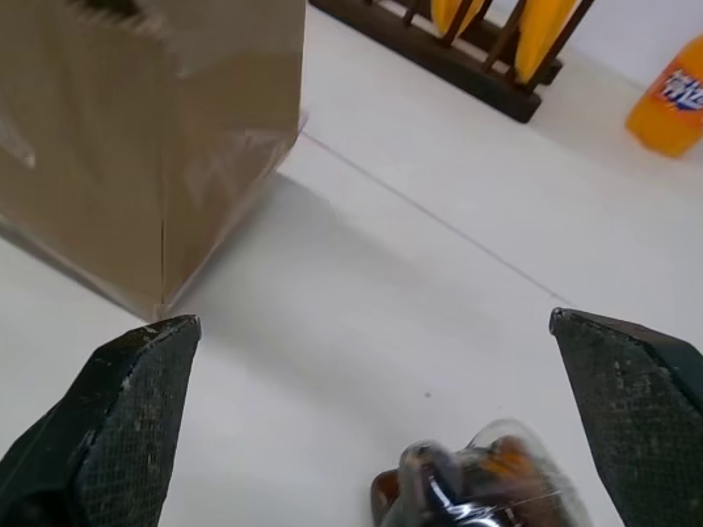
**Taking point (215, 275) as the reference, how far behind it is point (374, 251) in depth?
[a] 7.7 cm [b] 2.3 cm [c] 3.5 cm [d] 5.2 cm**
d

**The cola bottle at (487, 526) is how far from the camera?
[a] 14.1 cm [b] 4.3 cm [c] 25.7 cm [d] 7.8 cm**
a

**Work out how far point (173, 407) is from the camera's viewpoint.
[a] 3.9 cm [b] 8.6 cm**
b

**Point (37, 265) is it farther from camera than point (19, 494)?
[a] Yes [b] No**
a

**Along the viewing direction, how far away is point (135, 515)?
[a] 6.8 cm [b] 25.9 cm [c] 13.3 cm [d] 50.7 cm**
a

